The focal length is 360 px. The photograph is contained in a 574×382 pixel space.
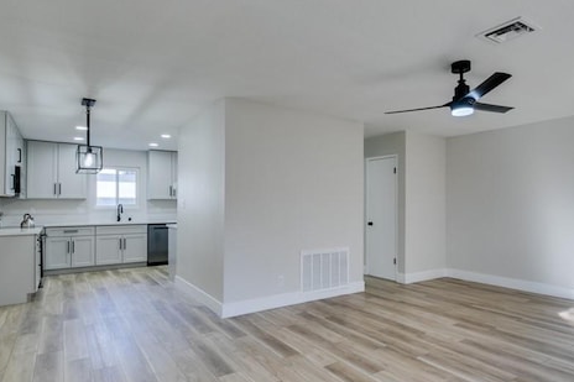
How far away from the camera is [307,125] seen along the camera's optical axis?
4.82 m

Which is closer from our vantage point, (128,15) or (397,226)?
(128,15)

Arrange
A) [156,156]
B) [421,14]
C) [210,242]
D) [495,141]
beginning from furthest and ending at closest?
[156,156]
[495,141]
[210,242]
[421,14]

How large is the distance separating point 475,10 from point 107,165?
752cm

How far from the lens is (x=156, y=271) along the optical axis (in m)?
6.98

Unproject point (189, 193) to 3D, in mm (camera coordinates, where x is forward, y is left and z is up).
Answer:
(5294, 1403, -44)

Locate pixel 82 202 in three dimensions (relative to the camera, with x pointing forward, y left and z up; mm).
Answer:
(7615, 4213, -243)

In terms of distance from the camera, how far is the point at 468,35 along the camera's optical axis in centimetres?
257

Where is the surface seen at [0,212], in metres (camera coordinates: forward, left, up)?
(6.37, 4.89, -0.37)

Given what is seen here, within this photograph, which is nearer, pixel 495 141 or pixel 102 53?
pixel 102 53

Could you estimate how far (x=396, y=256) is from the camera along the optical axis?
19.4ft

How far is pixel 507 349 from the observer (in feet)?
10.1

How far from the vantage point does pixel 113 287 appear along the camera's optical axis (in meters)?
5.69

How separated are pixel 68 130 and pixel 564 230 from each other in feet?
25.4

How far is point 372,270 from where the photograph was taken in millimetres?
6407

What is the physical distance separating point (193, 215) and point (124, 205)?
3627mm

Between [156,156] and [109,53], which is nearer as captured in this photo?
[109,53]

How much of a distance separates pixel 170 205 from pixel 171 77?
5379mm

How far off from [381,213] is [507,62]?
11.9 feet

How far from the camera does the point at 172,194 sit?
8.20 metres

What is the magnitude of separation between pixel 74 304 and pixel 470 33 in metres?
5.32

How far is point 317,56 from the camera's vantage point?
9.88ft

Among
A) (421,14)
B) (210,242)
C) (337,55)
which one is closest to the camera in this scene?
(421,14)
